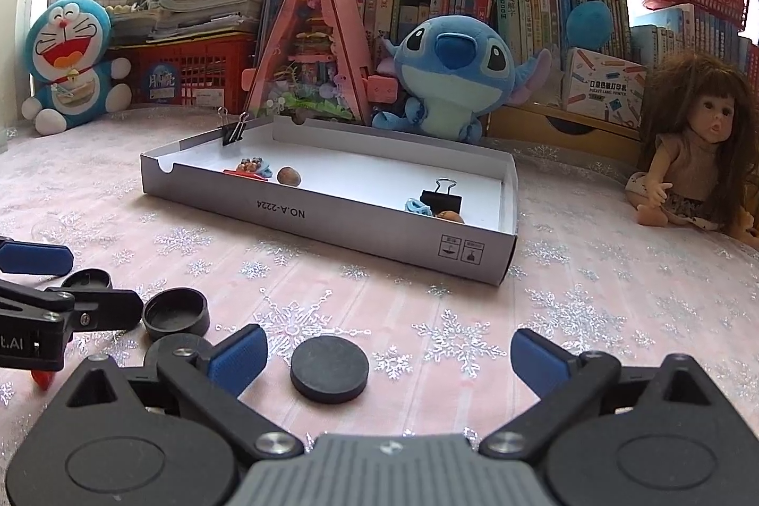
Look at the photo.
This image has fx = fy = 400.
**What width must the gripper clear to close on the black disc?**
3.2 cm

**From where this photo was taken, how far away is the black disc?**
15.5 cm

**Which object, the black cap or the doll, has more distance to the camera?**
The doll

